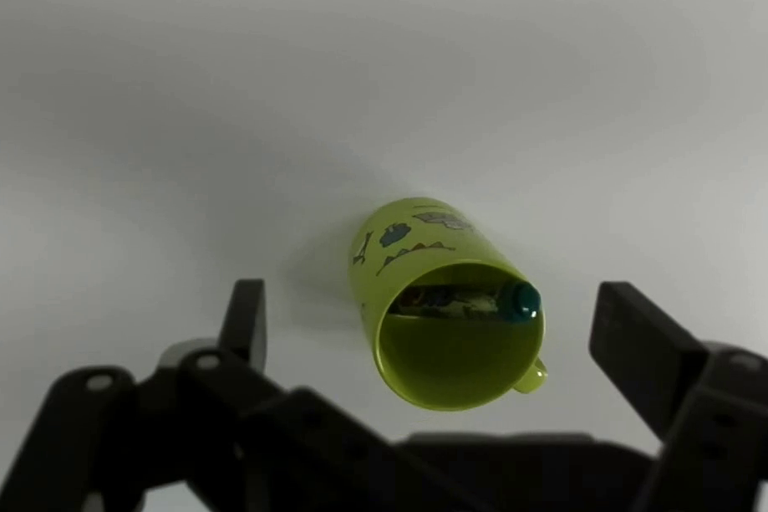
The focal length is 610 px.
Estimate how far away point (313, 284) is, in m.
0.381
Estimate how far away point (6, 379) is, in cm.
38.5
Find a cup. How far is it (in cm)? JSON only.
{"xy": [450, 361], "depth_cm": 34.1}
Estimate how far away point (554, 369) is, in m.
0.422
